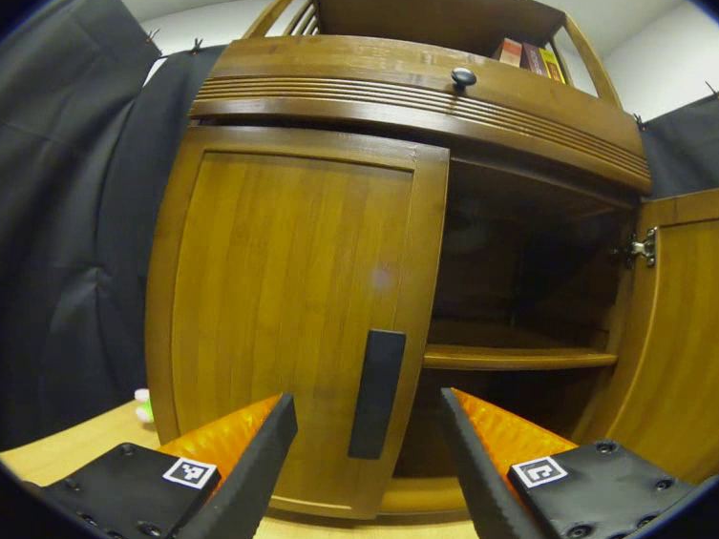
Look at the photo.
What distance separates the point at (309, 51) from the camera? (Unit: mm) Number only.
267

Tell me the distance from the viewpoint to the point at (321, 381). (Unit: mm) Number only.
279

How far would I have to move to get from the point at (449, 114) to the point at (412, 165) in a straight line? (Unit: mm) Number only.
77

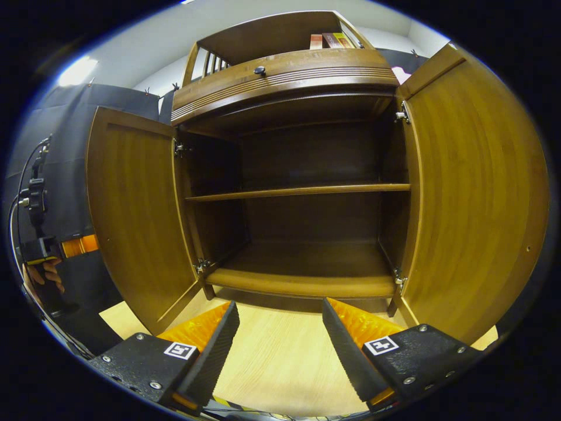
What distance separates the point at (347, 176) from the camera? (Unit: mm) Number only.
633

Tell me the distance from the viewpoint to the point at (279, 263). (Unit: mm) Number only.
601

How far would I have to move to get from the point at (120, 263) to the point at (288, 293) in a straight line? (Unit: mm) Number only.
406

